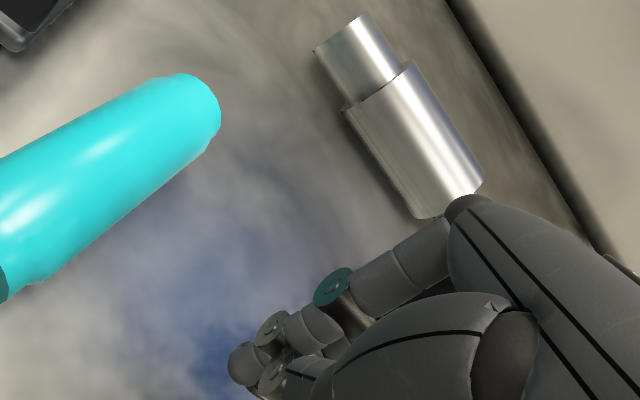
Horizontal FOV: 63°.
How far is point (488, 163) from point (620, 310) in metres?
0.396

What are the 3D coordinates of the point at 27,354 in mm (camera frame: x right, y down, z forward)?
(-74, 39, 133)

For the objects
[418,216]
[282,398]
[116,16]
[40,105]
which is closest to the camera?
[282,398]

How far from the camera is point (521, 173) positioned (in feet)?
1.679

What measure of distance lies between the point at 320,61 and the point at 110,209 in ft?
0.555

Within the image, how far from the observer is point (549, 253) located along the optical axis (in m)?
0.087

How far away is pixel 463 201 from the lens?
0.122 meters

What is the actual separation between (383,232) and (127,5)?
0.163m

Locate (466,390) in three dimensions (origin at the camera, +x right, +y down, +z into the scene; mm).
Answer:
(21, 28, 76)

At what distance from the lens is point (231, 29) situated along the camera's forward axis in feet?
0.811

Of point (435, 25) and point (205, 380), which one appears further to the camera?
point (435, 25)

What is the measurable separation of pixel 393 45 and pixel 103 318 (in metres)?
0.305

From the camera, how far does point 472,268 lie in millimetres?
96

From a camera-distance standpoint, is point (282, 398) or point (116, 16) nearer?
point (282, 398)

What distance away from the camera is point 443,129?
27.5 cm

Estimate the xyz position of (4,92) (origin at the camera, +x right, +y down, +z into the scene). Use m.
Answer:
(-0.093, -0.032, 0.153)

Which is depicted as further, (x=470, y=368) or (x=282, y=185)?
(x=282, y=185)

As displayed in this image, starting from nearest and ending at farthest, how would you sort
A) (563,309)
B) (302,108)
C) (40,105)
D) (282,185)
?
(563,309), (40,105), (282,185), (302,108)

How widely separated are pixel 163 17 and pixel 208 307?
0.121 meters

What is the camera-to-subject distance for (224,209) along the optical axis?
0.201 meters

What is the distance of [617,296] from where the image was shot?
0.241 ft

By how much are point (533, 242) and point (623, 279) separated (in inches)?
0.60

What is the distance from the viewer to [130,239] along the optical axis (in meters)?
0.166
